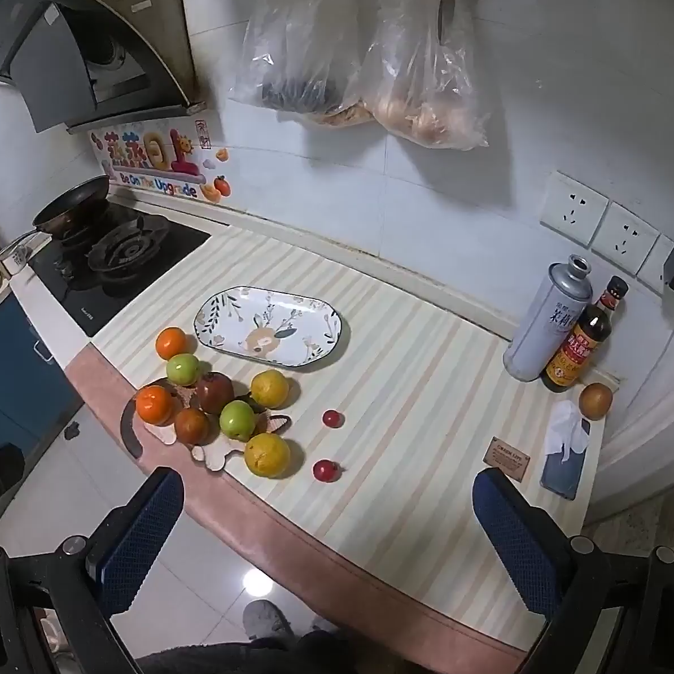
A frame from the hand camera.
Prompt: From the viewpoint of someone looking back toward the camera, is the brown fruit @ column 215, row 390 on their right or left?
Response: right

Prompt: I want a half-size crop that excludes the brown fruit @ column 215, row 390. Which half do I discard, left or right?
Response: left

Prompt: Hit the sauce bottle @ column 591, row 329 from its left side, as seen in the image: would it move toward the picture's middle?
Response: no

Prompt: Hit the sauce bottle @ column 591, row 329 from its right side, as seen in the image: would it move toward the picture's middle?
Response: yes

